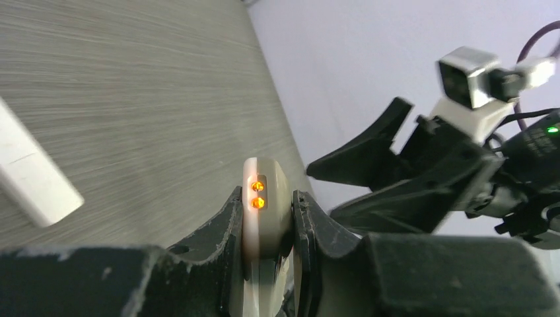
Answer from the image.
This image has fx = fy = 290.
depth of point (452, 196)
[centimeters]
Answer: 21.0 centimeters.
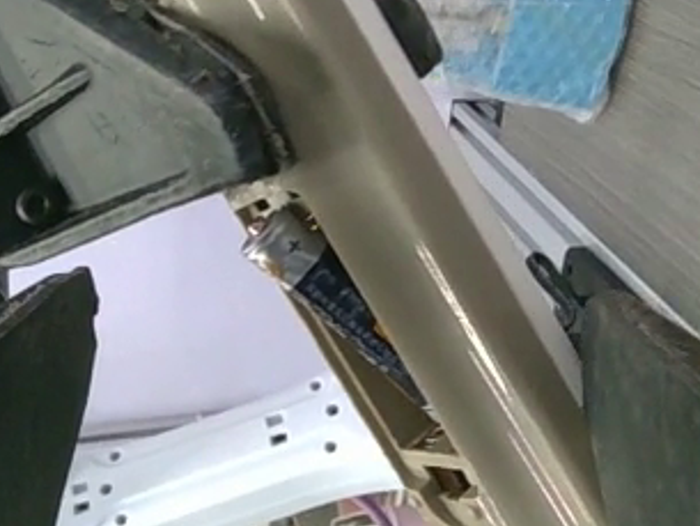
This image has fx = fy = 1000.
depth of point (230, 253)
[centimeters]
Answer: 79.5 centimeters.
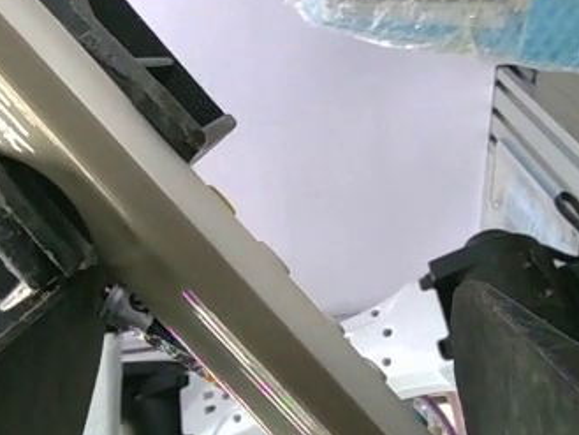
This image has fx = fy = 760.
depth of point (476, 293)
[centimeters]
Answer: 13.3 centimeters.
